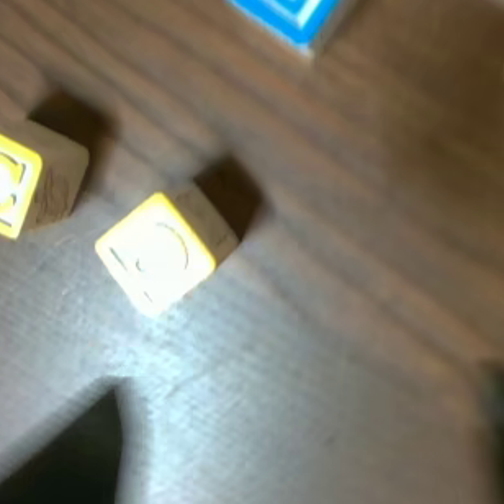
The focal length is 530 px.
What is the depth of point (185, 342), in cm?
20.2
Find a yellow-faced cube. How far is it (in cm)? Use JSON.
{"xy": [164, 247], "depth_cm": 16.4}
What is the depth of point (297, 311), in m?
0.194
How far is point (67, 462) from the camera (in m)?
0.073
